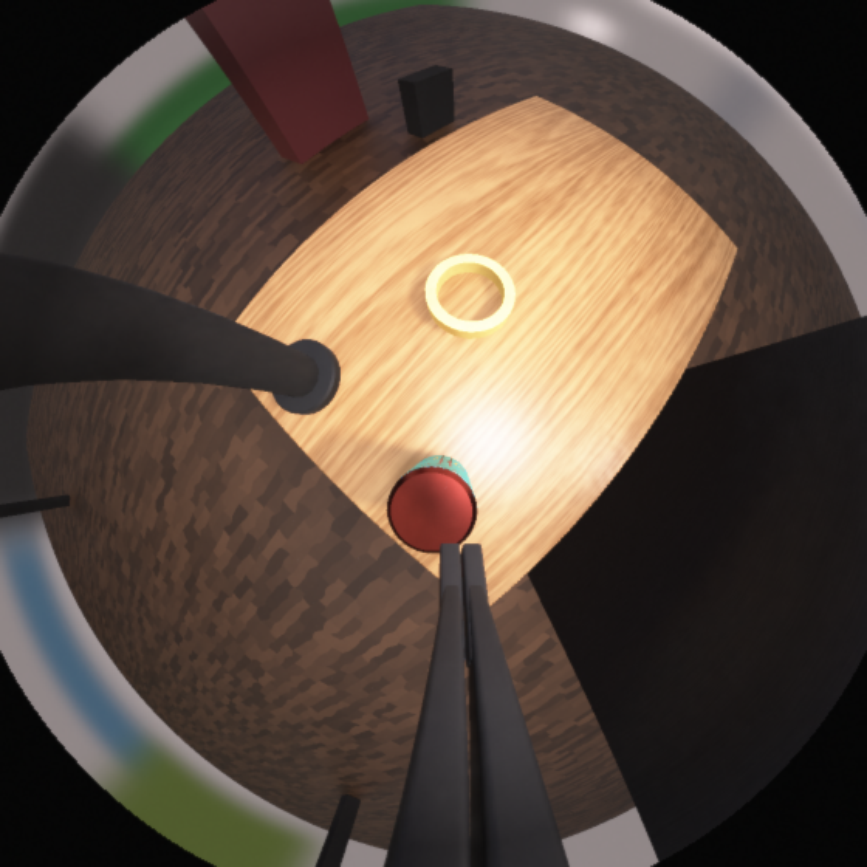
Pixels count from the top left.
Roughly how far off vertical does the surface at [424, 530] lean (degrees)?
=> Around 90 deg
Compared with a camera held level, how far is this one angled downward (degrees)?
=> Around 86 deg
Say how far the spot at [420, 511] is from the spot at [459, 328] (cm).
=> Around 19 cm
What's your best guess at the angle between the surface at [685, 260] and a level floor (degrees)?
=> Around 0 deg
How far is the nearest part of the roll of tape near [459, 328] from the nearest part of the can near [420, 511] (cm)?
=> Around 13 cm
